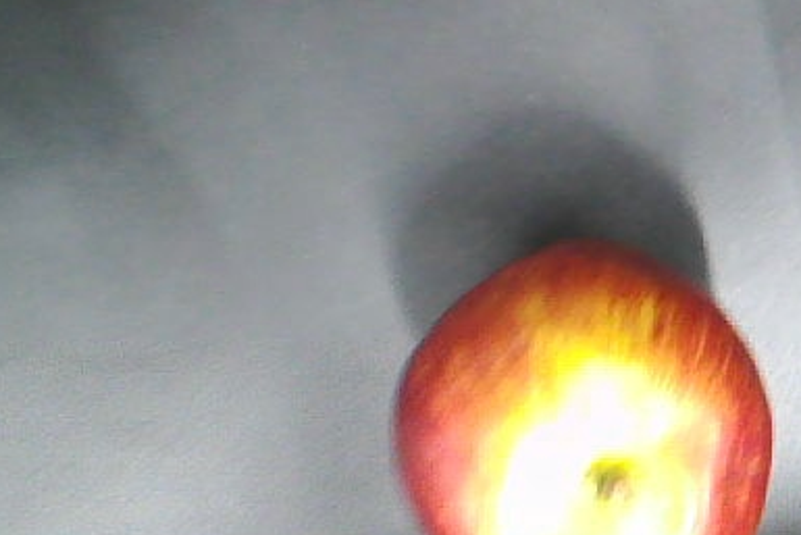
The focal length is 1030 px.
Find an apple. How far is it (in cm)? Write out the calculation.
Location: (587, 434)
Opposite edges: (417, 512), (754, 368)
Size in the image = sqrt((754 - 417)^2 + (512 - 368)^2) = 366 px
Physical size ≈ 6.5 cm
Depth = focal length * physical size / size in the image = 1030 * 6.5 / 366 = 18.3 cm
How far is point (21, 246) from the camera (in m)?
0.256
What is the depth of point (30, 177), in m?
0.250
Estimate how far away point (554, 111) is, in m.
0.228
